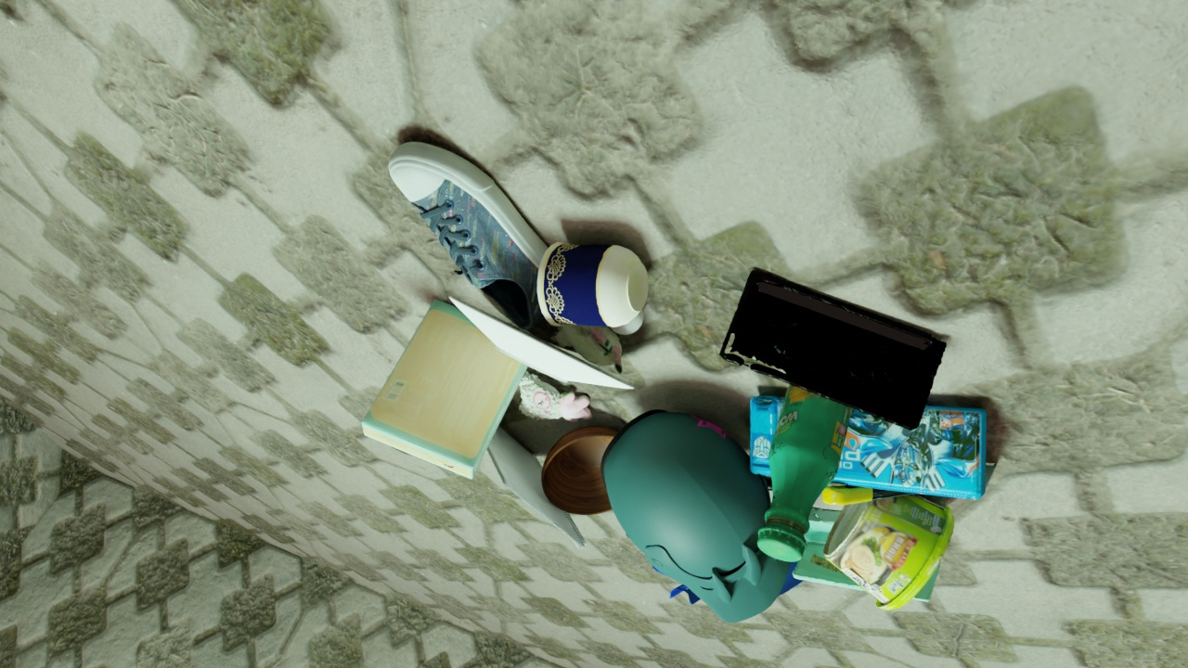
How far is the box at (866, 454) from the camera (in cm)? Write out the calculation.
Endpoints: (749, 439), (987, 453)
Actual size ≈ 26.2 cm
Size in pixels = √((987 − 749)² + (453 − 439)²) = 238 px
Focal length ≈ 850 px
Distance from the camera = focal length × actual size ÷ size in pixels = 850 × 26.2 ÷ 238 = 93.6 cm
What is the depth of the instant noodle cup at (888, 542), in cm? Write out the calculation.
Endpoints: (824, 546), (948, 545)
Actual size ≈ 14.7 cm
Size in pixels = √((948 − 824)² + (546 − 545)²) = 124 px
Distance from the camera = focal length × actual size ÷ size in pixels = 850 × 14.7 ÷ 124 = 100.8 cm
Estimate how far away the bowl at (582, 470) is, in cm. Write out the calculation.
Endpoints: (582, 427), (582, 515)
Actual size ≈ 12.5 cm
Size in pixels = 515 − 427 = 88 px
Distance from the camera = focal length × actual size ÷ size in pixels = 850 × 12.5 ÷ 88 = 120.7 cm
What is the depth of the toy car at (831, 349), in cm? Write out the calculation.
Endpoints: (736, 309), (933, 383)
Actual size ≈ 20.2 cm
Size in pixels = √((933 − 736)² + (383 − 309)²) = 210 px
Distance from the camera = focal length × actual size ÷ size in pixels = 850 × 20.2 ÷ 210 = 81.8 cm
